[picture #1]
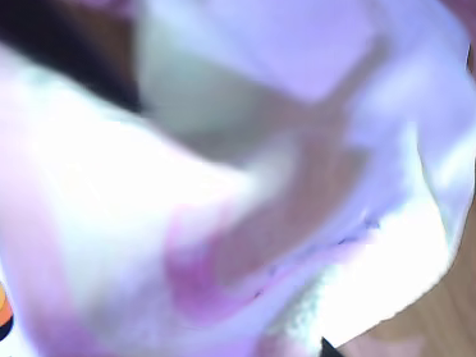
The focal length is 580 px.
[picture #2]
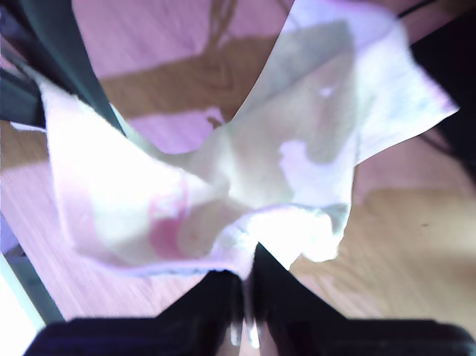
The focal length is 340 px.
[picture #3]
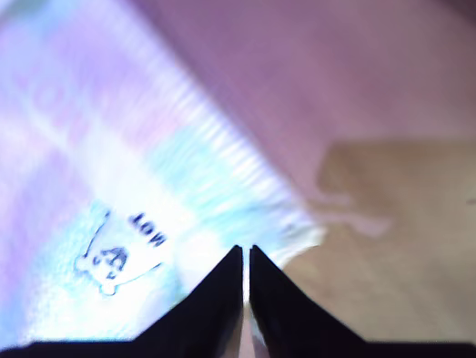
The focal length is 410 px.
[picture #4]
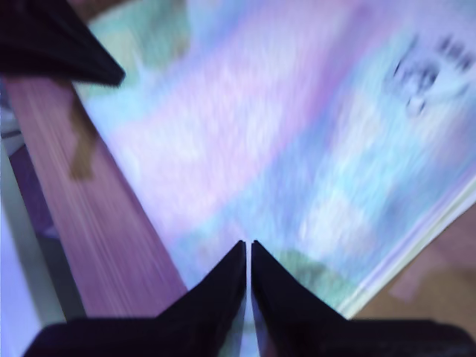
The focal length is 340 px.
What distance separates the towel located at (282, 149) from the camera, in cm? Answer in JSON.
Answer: {"value_cm": 18.3}
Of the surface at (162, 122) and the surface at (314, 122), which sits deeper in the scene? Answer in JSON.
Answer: {"value": "surface at (162, 122)"}
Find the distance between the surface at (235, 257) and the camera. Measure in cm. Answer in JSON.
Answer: {"value_cm": 11.3}
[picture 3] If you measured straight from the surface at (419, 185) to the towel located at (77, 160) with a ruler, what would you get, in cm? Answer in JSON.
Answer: {"value_cm": 16.2}
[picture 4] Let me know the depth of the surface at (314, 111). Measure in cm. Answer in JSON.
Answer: {"value_cm": 18.1}
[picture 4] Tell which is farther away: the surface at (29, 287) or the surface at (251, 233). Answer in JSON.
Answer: {"value": "surface at (29, 287)"}
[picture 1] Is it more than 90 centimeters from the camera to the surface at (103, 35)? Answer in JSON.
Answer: {"value": false}
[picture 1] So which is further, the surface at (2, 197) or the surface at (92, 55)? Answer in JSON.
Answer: {"value": "surface at (92, 55)"}
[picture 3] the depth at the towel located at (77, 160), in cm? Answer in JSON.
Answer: {"value_cm": 19.6}
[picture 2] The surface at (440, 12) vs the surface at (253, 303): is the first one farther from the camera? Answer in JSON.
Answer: {"value": true}
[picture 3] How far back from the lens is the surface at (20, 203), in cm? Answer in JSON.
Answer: {"value_cm": 19.8}
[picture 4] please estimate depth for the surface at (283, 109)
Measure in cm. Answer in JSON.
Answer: {"value_cm": 18.9}
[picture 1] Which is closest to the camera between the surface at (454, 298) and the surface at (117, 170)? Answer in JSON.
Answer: {"value": "surface at (117, 170)"}
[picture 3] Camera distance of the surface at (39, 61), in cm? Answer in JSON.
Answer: {"value_cm": 19.5}
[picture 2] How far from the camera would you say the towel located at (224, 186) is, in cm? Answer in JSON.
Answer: {"value_cm": 34.4}
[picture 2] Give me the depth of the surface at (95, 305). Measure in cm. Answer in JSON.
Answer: {"value_cm": 35.9}
